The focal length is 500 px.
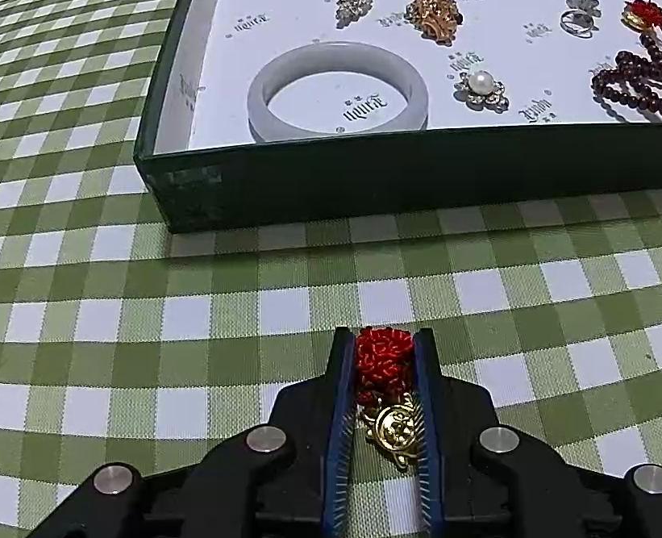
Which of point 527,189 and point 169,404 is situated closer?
point 169,404

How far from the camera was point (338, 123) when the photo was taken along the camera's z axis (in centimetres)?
18.3

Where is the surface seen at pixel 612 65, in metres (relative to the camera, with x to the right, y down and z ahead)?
(0.143, -0.102, 0.209)

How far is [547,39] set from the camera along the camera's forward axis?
220 millimetres

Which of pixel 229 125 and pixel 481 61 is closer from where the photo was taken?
pixel 229 125

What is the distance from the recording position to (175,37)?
17.2cm

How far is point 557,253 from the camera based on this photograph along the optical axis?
0.492ft

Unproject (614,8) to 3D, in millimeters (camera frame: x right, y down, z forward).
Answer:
(178, -165, 248)

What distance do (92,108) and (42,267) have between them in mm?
85

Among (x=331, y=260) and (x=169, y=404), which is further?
(x=331, y=260)

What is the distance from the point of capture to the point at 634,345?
130mm

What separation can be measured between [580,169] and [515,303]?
0.052m

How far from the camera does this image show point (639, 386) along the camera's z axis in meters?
0.123

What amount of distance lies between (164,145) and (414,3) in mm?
155

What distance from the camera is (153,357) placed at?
135 millimetres

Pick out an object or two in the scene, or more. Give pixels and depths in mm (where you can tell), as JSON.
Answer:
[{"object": "gold pendant", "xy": [396, 431], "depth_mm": 119}, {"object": "ring", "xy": [577, 19]}, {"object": "dark green tray", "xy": [464, 169], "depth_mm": 143}, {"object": "pale jade bangle", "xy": [339, 91]}, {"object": "pearl brooch", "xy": [482, 86], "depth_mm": 187}]

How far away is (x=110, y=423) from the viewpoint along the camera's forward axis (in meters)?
0.124

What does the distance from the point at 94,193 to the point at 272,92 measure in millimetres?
82
